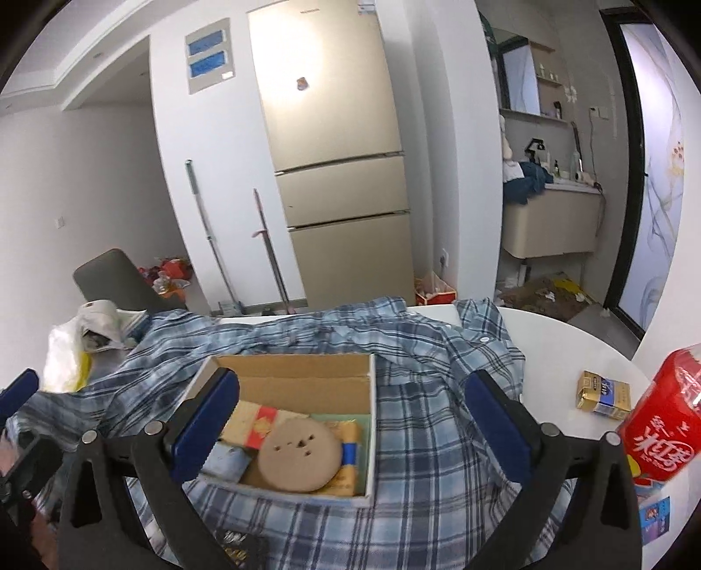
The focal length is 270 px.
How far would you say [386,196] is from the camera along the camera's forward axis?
40.81 inches

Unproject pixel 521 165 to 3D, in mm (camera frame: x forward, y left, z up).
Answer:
(1015, -843, 620)

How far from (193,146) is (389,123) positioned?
124.4 cm

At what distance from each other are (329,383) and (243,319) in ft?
0.851

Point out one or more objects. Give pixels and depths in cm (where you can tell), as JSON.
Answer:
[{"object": "gold pack", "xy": [605, 393]}, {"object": "white table", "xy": [565, 347], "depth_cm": 31.0}, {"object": "red container", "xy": [657, 417]}, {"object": "disc", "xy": [298, 458], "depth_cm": 21.0}, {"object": "shirt", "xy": [438, 421], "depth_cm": 25.9}]

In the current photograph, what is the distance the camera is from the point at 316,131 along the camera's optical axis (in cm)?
89.9

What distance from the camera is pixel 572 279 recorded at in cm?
163.2

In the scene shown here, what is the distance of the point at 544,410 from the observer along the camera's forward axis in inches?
9.42

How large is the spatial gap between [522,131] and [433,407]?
5.898 ft

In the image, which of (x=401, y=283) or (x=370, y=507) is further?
(x=401, y=283)

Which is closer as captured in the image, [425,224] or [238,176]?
[238,176]

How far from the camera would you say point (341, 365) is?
0.338m

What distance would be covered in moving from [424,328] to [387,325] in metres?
0.062

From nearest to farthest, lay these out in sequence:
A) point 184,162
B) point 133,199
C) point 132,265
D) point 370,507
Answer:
point 370,507
point 132,265
point 184,162
point 133,199

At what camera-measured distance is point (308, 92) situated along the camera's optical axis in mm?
813

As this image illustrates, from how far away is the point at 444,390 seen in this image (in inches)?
11.36

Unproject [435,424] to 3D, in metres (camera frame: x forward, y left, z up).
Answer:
(0.260, -0.094, -0.145)

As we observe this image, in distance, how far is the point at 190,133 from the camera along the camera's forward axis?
1.257m
